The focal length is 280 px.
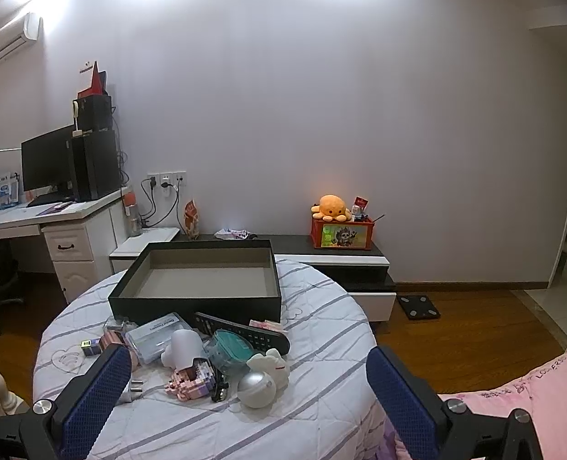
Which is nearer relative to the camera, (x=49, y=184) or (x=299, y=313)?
(x=299, y=313)

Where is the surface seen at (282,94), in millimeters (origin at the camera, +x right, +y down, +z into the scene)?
(17, -770, 1462)

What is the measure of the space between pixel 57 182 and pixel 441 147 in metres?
2.459

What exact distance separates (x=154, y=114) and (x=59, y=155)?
2.176 ft

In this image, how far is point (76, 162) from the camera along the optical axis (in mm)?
1152

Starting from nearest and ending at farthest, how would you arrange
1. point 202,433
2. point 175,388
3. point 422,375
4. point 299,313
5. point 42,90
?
1. point 202,433
2. point 175,388
3. point 299,313
4. point 422,375
5. point 42,90

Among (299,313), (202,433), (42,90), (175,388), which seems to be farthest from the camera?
(42,90)

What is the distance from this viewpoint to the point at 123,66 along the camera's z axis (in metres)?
1.309

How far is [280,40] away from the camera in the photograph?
1.357 metres

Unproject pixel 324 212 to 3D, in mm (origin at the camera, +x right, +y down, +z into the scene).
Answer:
(217, -96, 1487)

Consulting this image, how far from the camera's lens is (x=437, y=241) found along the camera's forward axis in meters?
1.786

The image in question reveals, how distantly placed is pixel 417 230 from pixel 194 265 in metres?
1.599

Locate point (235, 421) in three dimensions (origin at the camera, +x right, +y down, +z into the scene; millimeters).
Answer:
(-48, 207, 253)

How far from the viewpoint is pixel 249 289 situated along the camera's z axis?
527 mm

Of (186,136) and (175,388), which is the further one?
(186,136)

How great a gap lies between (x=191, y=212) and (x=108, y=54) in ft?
3.967

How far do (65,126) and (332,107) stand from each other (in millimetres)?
1707

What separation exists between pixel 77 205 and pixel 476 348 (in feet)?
7.723

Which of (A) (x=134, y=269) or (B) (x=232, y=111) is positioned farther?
(B) (x=232, y=111)

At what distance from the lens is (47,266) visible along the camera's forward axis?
1.693m

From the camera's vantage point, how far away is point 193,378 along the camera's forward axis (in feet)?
0.952

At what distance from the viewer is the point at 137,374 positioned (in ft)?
0.983

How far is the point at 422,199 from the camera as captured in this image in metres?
1.691
